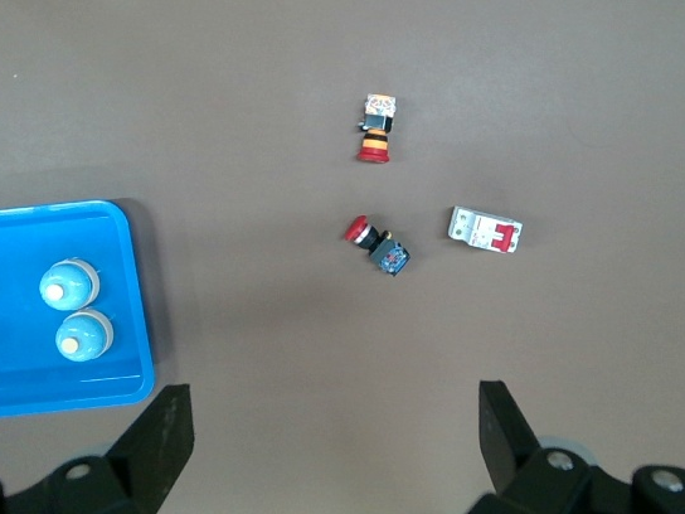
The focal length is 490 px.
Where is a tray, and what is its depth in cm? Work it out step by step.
Location: (38, 393)
Edge pixels: (40, 206), (59, 410)
Size in the image = sqrt((59 - 40)**2 + (410 - 206)**2) = 205 px
Physical size ~ 26.4 cm
Depth = focal length * physical size / size in the image = 490 * 26.4 / 205 = 63.1 cm
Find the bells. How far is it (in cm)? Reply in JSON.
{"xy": [69, 282], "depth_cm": 58.7}
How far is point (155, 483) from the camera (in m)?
0.12
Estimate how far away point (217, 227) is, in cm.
61.6
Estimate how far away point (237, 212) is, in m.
0.61
